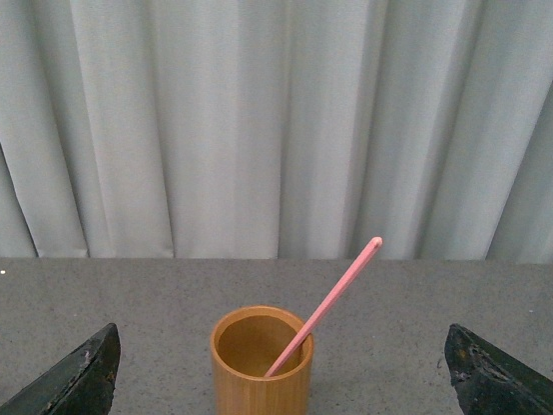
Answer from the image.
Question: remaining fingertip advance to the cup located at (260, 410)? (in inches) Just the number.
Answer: 4.6

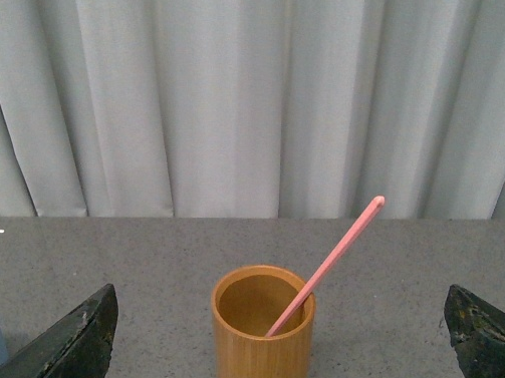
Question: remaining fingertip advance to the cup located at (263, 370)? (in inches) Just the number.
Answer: 4.5

